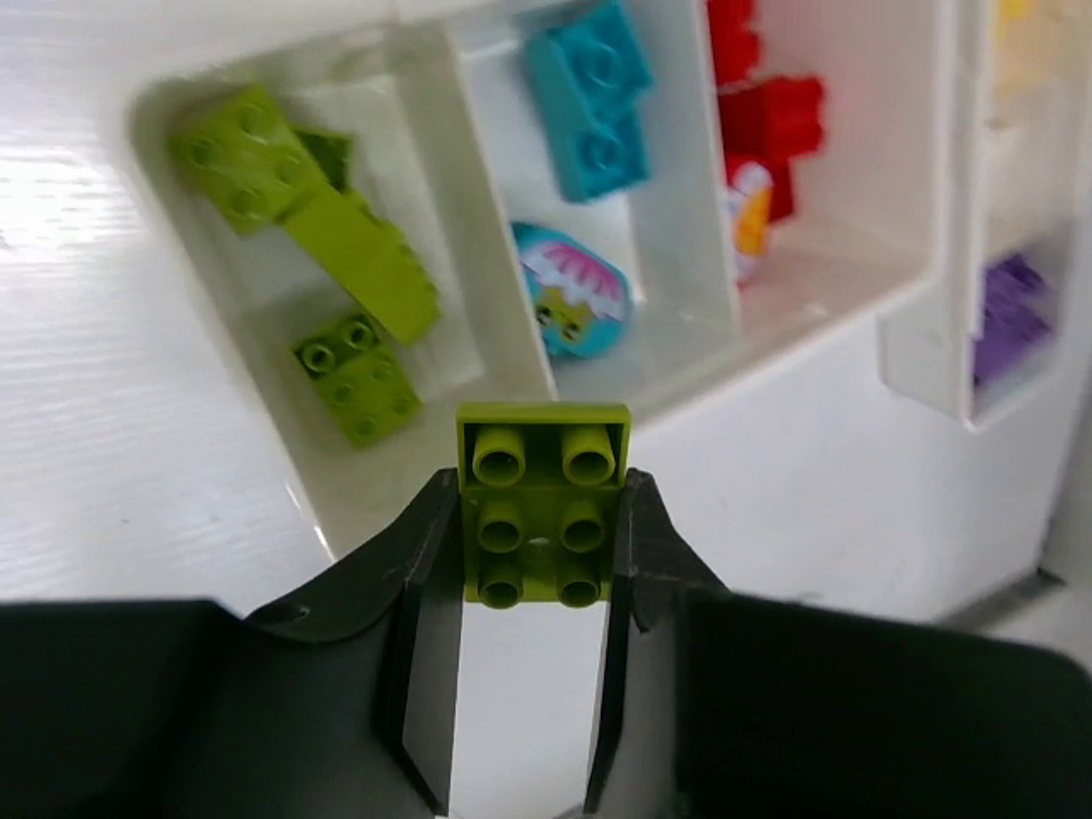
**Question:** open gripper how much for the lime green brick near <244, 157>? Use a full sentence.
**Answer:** To grasp the lime green brick near <244, 157>, the gripper must open about 0.031 m.

